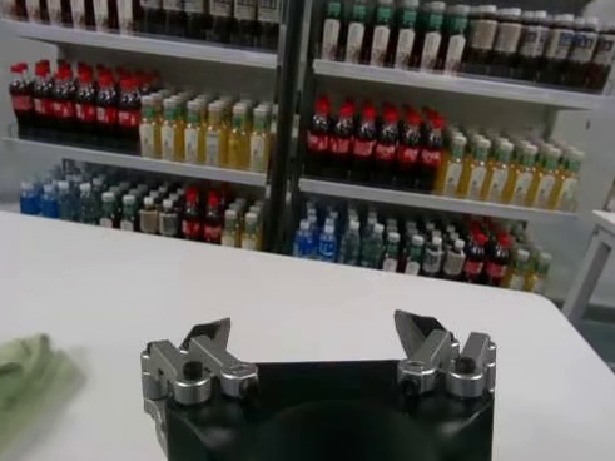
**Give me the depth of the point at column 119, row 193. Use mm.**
1491 millimetres

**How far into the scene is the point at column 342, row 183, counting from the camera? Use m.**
1.332 metres

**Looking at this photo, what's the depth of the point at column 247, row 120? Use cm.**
134.5 centimetres

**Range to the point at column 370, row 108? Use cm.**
136.8 centimetres

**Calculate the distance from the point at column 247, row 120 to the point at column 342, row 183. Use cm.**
36.8 centimetres

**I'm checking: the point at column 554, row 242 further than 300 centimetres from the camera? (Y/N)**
N

